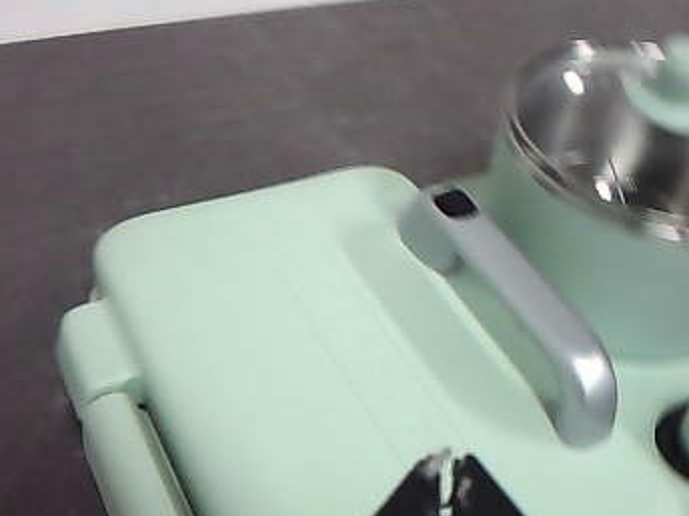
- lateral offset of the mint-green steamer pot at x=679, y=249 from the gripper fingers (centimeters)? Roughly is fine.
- Should be 10 centimetres right.
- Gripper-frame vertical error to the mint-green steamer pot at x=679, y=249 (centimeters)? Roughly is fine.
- The gripper should go 6 centimetres down.
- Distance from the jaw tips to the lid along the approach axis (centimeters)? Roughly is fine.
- 32 centimetres.
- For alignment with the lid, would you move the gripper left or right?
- Going by the photo, right.
